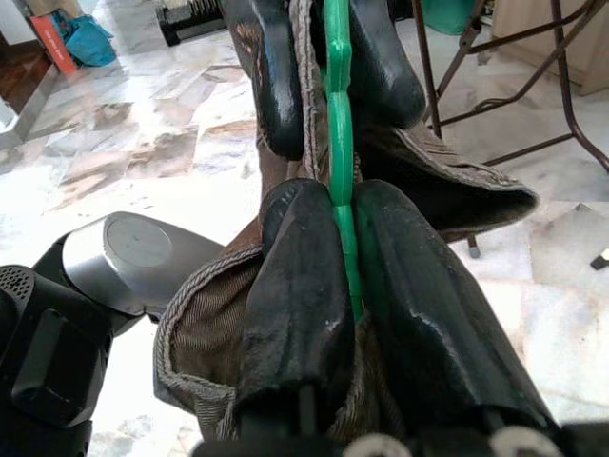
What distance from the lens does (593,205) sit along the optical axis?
1.020m

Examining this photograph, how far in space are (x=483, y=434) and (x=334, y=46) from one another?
0.076 m

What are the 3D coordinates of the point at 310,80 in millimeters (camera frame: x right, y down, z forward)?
(0, -34, 92)

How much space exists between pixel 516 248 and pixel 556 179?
29.7 centimetres

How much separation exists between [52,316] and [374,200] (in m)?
0.224

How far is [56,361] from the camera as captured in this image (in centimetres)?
20.8

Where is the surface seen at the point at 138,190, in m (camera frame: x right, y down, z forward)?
(-0.622, -0.115, 1.389)

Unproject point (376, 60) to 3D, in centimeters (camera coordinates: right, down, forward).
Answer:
(1.6, -3.9, 9.2)

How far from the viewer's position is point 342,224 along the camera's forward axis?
0.274 ft

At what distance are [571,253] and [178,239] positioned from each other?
97.7 centimetres

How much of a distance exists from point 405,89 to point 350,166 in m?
0.025

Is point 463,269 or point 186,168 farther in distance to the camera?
point 186,168

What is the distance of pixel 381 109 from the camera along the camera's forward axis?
0.310ft

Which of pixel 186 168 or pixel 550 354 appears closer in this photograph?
pixel 550 354

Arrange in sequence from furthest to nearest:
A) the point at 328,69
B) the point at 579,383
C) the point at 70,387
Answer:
the point at 579,383 → the point at 70,387 → the point at 328,69

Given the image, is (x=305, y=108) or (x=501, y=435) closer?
(x=501, y=435)

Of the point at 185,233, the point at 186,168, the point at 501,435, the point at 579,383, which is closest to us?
the point at 501,435

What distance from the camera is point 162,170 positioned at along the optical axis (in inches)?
57.10

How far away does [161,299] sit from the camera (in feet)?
0.962

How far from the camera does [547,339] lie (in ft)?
2.687

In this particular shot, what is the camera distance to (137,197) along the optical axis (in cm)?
136.4

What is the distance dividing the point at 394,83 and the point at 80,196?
160.0 centimetres

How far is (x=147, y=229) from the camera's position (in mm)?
306
